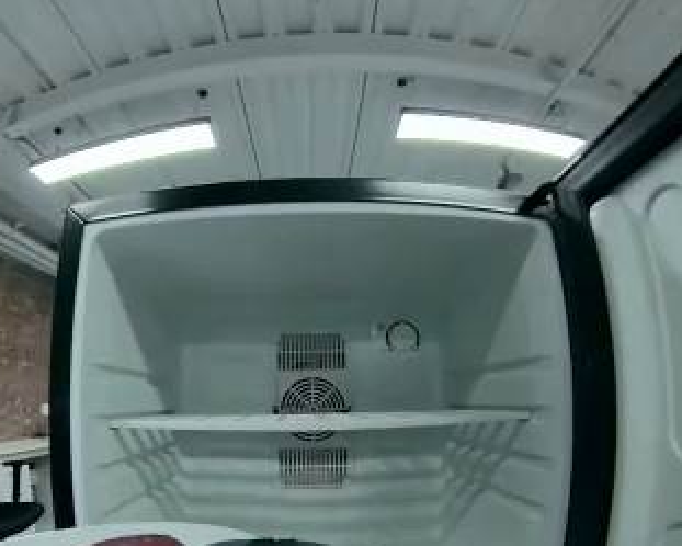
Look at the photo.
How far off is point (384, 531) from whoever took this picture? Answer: 34.9 centimeters
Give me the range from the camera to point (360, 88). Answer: 213.3 centimeters
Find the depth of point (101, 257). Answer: 23.5 centimeters
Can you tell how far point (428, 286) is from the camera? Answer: 37.1 centimeters
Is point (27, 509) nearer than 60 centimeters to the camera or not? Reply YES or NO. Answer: NO
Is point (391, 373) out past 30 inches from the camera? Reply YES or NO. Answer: NO
